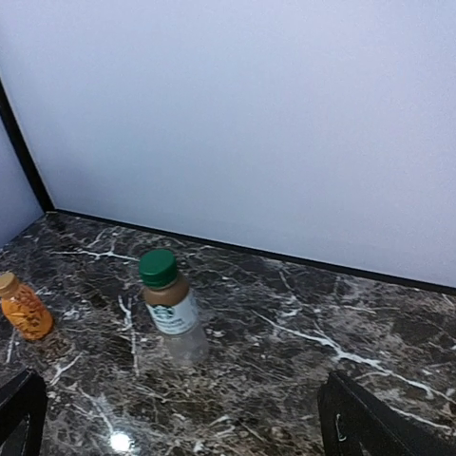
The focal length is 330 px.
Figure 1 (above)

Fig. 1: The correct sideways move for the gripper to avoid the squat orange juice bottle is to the right.
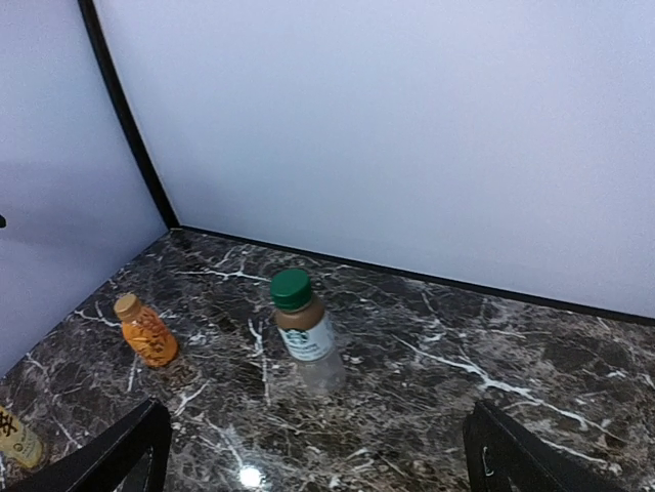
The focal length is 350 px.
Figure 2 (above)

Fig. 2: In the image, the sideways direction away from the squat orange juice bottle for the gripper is right.
